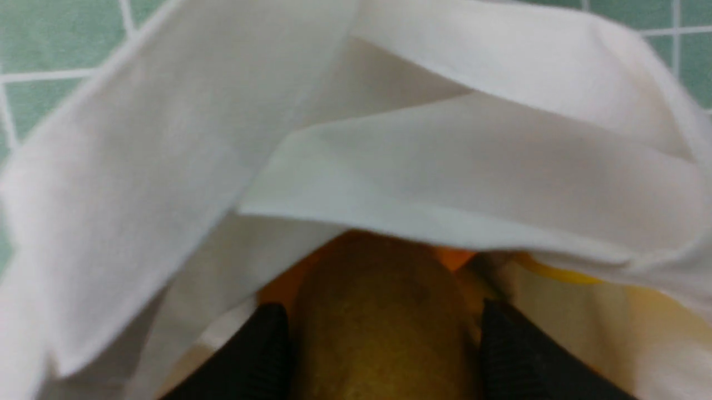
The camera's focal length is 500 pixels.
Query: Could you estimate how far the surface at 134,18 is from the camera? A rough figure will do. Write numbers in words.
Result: seven inches
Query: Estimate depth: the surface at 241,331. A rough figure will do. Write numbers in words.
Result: four inches
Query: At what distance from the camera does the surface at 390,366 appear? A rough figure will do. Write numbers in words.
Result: four inches
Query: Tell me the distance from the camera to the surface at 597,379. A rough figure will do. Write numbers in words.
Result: three inches
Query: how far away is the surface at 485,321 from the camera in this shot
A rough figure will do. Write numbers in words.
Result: four inches
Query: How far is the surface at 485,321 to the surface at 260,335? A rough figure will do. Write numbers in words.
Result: two inches
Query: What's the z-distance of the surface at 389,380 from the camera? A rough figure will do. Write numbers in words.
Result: four inches
